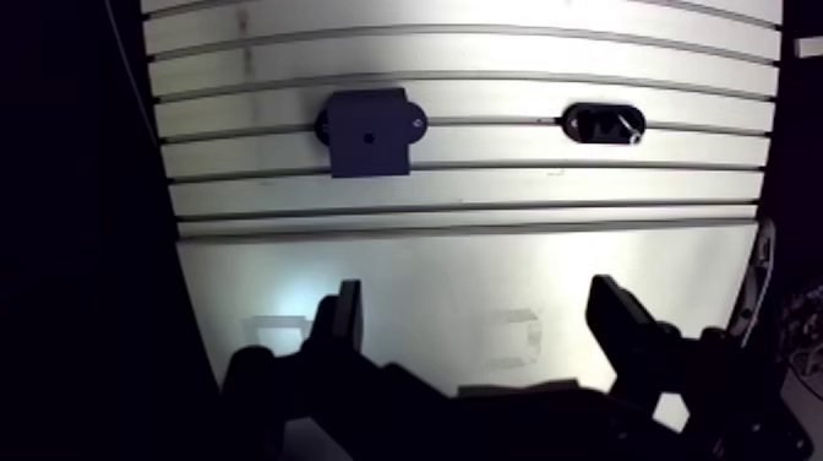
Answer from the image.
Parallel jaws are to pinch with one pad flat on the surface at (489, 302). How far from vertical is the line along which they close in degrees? 0 deg
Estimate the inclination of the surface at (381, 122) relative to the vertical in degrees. 88 deg
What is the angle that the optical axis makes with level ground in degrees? 68 deg
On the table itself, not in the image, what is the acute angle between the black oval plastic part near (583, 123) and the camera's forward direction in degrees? 89 deg
